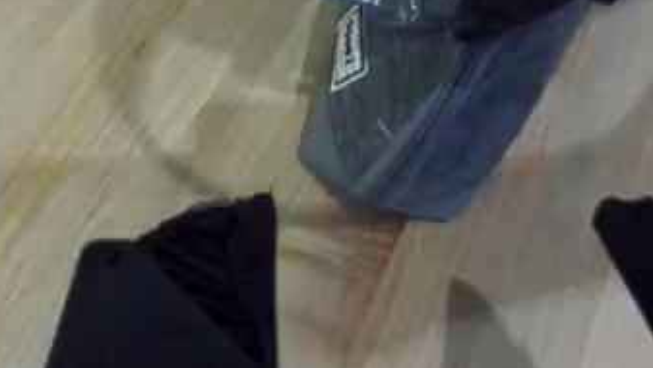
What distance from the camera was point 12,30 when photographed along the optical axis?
0.31 metres

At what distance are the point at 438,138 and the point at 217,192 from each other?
3.86 inches

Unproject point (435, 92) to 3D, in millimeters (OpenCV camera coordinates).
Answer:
(39, -33, 258)

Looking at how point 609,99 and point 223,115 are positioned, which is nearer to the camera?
point 223,115

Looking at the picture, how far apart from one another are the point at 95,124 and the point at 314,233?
0.349ft

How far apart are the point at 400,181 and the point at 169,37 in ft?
0.44

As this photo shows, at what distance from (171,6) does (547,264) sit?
0.21 m

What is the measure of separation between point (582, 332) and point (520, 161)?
3.20 inches

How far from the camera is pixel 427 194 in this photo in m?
0.29

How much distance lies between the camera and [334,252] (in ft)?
0.99

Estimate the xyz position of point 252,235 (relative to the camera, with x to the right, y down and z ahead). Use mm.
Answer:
(-16, 11, 148)

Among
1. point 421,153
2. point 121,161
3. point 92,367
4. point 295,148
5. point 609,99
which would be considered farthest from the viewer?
point 609,99

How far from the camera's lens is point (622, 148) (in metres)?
0.36

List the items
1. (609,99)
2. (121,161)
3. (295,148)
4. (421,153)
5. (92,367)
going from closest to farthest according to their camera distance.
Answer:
(92,367) → (421,153) → (121,161) → (295,148) → (609,99)

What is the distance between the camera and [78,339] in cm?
11.7

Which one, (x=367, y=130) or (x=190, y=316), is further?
(x=367, y=130)

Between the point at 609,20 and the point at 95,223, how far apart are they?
11.38 inches

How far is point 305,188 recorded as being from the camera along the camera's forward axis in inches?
12.28

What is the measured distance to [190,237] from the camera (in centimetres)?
14.4

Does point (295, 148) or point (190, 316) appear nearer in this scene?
point (190, 316)

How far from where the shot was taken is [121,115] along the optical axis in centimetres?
30.6

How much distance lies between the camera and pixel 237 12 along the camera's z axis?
13.42 inches

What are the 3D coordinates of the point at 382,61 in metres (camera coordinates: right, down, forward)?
(0.022, -0.049, 0.279)
